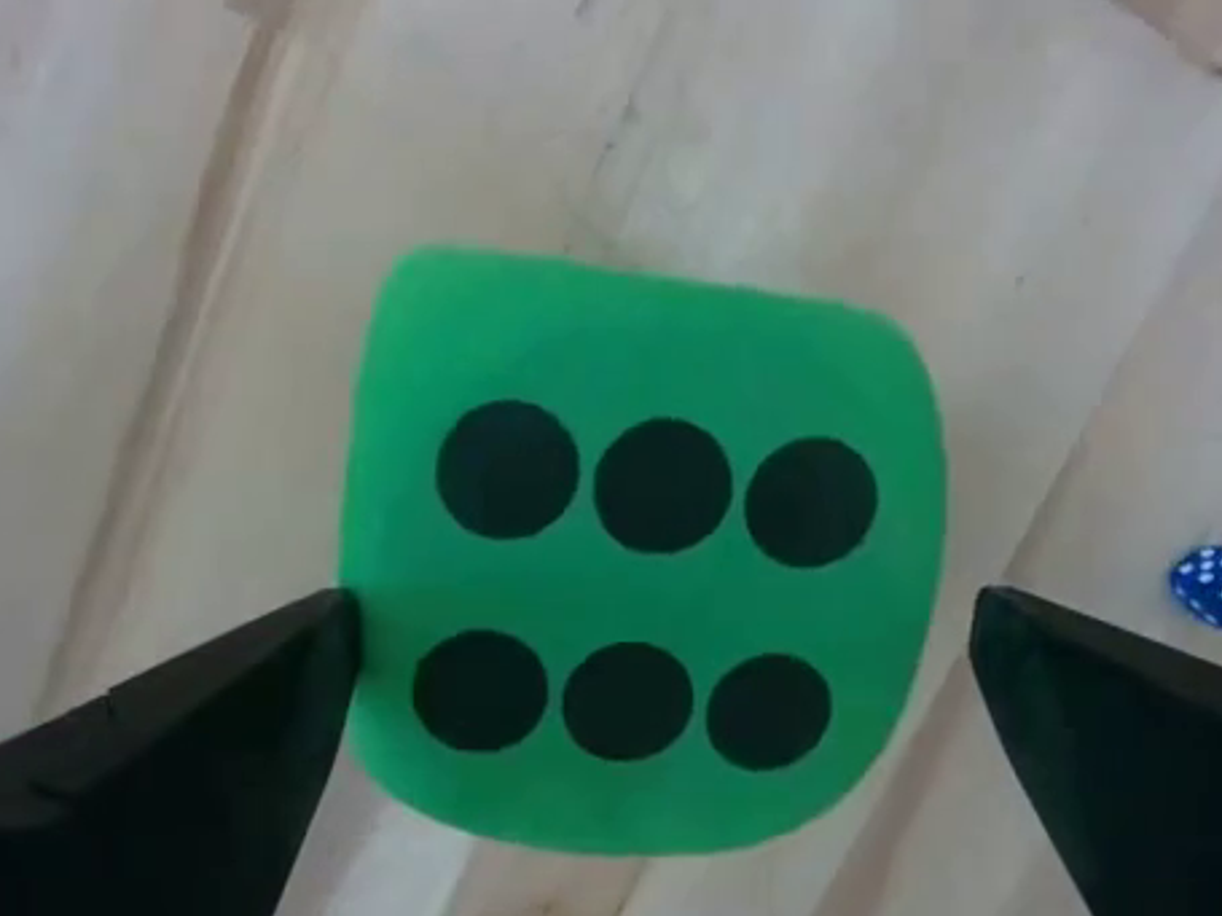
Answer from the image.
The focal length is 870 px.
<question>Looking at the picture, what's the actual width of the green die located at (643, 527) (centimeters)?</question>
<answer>Close to 7.1cm.</answer>
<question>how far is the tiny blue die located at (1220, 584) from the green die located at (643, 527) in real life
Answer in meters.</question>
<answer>Just about 0.170m.</answer>
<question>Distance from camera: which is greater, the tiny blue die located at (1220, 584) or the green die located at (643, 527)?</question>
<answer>The tiny blue die is farther.</answer>
